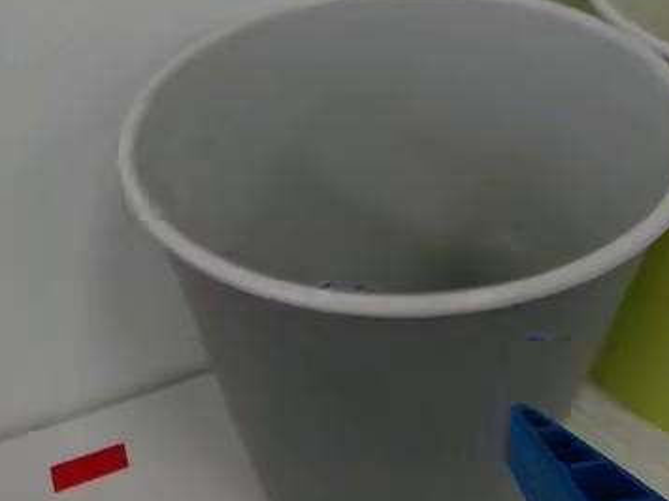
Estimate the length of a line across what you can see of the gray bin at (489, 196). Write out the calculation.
True size ≈ 19.8 cm
Edge pixels: (130, 113), (591, 359)
Apparent size = √((591 - 130)² + (359 - 113)²) = 523 px
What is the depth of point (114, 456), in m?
0.448
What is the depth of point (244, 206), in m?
0.393
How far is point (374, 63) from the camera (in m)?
0.367
